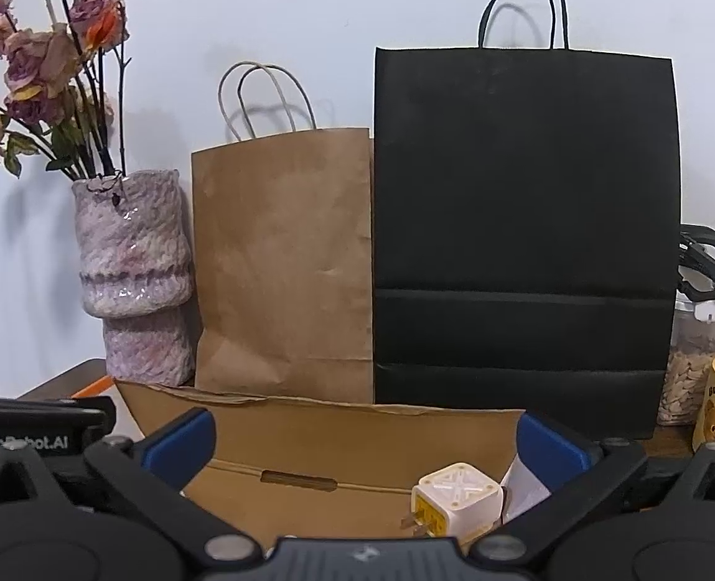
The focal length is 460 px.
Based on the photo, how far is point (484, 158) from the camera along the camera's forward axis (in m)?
0.341

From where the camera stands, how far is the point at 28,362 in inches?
26.86

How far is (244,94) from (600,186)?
38.3 centimetres

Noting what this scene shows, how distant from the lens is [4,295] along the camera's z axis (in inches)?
26.19

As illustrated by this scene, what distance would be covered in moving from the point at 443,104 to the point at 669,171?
0.624ft

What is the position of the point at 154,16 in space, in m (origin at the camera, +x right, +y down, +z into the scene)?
(-0.267, -0.359, 0.485)

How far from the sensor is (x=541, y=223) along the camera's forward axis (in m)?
0.337

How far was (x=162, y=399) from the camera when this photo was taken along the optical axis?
1.109ft

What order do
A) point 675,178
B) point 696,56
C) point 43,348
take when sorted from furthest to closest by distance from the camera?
point 43,348 → point 696,56 → point 675,178

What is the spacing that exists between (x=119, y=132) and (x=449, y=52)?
0.428 metres

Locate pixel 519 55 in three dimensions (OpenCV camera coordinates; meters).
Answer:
(0.127, -0.189, 0.319)

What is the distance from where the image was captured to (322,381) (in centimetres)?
43.7

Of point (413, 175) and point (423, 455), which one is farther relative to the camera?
point (413, 175)

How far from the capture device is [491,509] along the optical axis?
0.253 metres

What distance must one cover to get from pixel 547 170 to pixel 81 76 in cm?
49.2

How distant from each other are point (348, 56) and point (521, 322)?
0.322m

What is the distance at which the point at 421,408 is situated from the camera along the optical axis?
29.4 cm

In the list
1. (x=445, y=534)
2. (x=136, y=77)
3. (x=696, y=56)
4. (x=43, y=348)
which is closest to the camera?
(x=445, y=534)

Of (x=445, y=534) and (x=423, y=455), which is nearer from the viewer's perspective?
(x=445, y=534)

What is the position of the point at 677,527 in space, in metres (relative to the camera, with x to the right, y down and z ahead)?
(0.048, 0.035, 0.050)

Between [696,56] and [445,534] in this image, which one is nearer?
[445,534]

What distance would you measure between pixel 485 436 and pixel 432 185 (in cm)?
19.3

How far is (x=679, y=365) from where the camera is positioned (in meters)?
0.338
